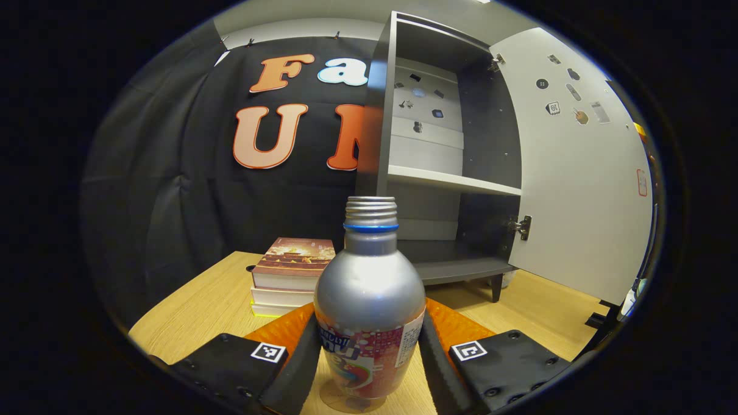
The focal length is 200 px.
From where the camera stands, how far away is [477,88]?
1.620 feet

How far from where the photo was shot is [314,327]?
0.315 feet

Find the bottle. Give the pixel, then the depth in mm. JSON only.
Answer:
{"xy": [370, 301], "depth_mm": 82}

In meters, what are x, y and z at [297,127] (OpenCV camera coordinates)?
(-0.267, -0.342, 0.640)

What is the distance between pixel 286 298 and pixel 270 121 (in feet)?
2.28

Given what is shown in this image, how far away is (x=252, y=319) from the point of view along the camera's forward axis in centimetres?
27.3

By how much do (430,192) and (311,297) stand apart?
475mm

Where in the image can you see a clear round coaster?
[351, 403]

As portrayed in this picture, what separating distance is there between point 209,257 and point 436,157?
104.8 cm

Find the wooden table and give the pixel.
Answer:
(211, 308)

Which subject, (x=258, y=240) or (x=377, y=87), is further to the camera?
(x=258, y=240)

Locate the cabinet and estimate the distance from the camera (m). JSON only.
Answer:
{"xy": [443, 167], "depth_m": 0.607}

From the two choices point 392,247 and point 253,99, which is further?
point 253,99

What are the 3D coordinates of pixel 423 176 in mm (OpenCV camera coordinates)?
(87, -57, 300)

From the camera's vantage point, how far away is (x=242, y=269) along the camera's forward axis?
488 millimetres

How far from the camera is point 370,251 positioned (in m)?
0.10

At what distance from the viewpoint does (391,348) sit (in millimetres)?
81

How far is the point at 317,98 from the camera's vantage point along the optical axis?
0.64 m

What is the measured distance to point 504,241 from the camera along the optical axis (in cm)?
40.8

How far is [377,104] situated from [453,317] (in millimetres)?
415

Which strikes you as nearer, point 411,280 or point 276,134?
point 411,280
